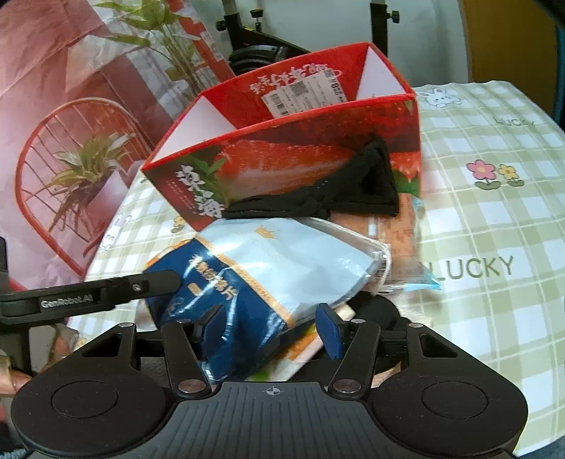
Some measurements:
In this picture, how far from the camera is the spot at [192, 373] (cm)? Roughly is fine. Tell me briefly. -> The spot at [192, 373] has a depth from the camera of 6 centimeters.
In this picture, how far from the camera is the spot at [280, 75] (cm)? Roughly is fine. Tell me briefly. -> The spot at [280, 75] has a depth from the camera of 36 centimeters.
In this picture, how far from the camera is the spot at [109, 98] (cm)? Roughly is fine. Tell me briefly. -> The spot at [109, 98] has a depth from the camera of 53 centimeters.
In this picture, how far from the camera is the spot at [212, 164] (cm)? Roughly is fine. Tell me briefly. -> The spot at [212, 164] has a depth from the camera of 26 centimeters.
